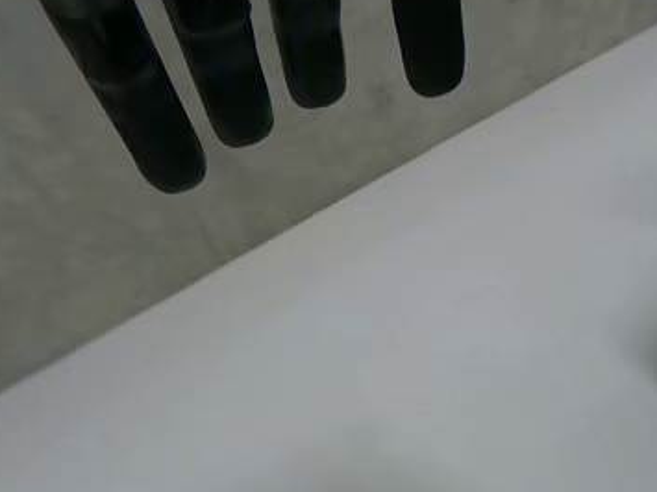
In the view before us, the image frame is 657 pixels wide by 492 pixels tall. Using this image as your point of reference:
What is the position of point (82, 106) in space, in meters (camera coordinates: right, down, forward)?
(-0.196, -0.112, 0.633)

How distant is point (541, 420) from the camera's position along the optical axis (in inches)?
11.10

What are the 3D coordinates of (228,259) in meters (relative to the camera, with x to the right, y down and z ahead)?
(-0.091, 0.014, 0.699)

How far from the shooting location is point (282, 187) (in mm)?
714

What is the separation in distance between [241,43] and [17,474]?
15.36 inches

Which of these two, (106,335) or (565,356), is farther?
(106,335)

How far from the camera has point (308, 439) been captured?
1.137 feet

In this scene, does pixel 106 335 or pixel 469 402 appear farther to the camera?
pixel 106 335

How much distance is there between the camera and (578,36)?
2.793 feet

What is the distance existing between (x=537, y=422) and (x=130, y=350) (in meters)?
0.384

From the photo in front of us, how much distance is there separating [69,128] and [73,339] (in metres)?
0.175

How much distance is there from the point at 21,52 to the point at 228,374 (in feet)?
1.068

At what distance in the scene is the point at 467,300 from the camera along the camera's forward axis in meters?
0.406

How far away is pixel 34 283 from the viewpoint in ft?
2.074

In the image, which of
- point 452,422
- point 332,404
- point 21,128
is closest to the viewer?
point 452,422

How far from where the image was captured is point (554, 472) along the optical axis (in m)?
0.252

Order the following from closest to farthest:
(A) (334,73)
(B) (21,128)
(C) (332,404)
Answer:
(A) (334,73) < (C) (332,404) < (B) (21,128)

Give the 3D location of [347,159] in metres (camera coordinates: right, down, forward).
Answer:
(0.021, -0.085, 0.740)

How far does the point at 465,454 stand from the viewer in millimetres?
284

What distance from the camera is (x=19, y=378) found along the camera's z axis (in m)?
0.634

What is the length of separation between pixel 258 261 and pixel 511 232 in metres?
0.262

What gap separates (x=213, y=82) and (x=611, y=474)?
7.27 inches

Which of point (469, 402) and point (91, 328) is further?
point (91, 328)
